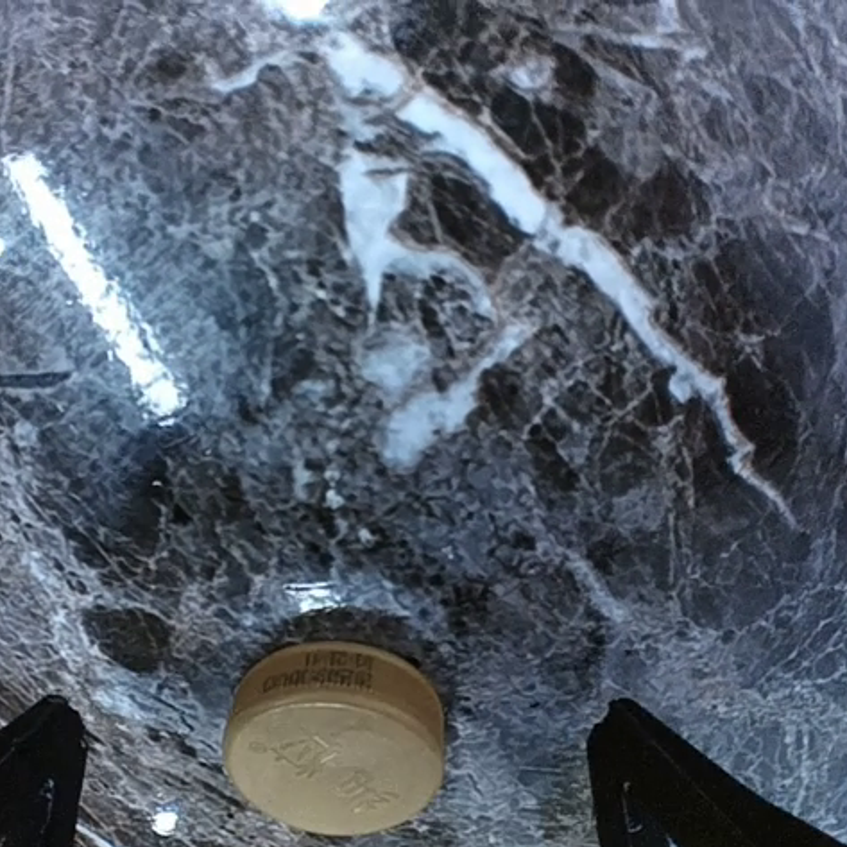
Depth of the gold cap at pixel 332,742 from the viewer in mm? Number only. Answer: 92
